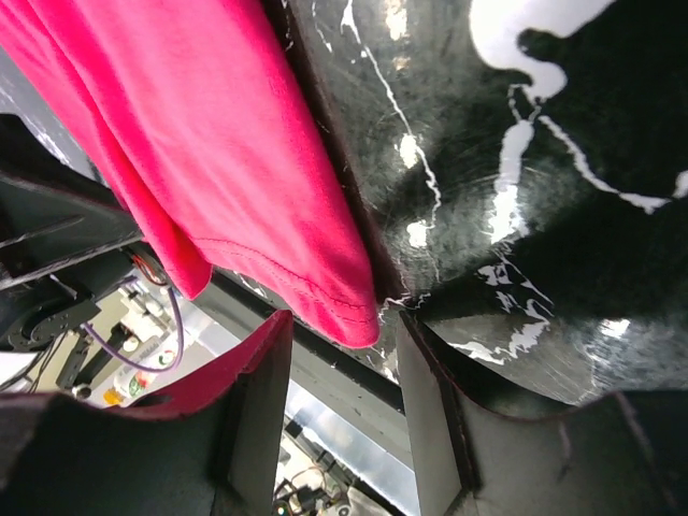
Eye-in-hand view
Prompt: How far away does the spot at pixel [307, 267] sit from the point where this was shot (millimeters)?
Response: It's 145 mm away.

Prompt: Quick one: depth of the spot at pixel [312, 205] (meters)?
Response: 0.120 m, roughly.

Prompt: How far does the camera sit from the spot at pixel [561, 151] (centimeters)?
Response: The spot at pixel [561, 151] sits about 6.7 cm away.

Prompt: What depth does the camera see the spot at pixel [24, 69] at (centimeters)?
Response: That's 20.7 cm.

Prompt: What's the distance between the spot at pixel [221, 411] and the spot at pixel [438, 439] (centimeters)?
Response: roughly 4.4 cm

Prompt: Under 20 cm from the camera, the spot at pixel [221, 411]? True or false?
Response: True.

